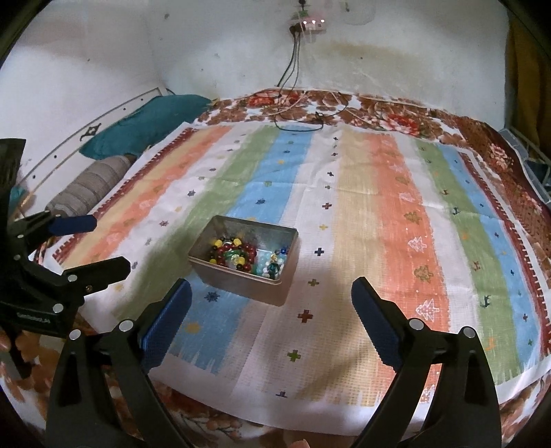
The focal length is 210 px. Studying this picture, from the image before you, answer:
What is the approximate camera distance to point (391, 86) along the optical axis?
2.447ft

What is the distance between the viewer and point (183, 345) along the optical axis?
0.767ft

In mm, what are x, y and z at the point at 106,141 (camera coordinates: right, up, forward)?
(-781, 391, 693)

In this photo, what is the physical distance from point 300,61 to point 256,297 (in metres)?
1.05

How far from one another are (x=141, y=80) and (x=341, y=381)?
157.3 centimetres

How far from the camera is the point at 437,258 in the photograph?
298 mm

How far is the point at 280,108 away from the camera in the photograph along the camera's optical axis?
88.0 centimetres

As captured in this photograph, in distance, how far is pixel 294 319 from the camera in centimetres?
26.2

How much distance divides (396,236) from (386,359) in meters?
0.34

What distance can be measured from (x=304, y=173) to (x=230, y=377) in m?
0.45

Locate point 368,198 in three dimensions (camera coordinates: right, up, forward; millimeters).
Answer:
(199, 57, 420)

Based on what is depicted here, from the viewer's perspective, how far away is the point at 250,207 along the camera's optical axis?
0.44 meters

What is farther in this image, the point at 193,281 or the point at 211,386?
the point at 193,281

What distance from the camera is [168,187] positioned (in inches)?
20.90

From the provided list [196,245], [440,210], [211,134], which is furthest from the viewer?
[211,134]

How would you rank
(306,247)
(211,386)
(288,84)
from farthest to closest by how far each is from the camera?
1. (288,84)
2. (306,247)
3. (211,386)

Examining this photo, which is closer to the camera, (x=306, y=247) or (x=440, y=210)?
(x=306, y=247)

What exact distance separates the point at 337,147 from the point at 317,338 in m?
0.54

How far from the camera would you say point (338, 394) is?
0.18 meters

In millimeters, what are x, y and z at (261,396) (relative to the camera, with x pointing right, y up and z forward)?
(-15, -194, 182)

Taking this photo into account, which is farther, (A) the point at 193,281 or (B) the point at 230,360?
(A) the point at 193,281

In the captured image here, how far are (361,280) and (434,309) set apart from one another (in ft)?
0.84

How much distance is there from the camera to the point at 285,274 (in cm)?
26.7
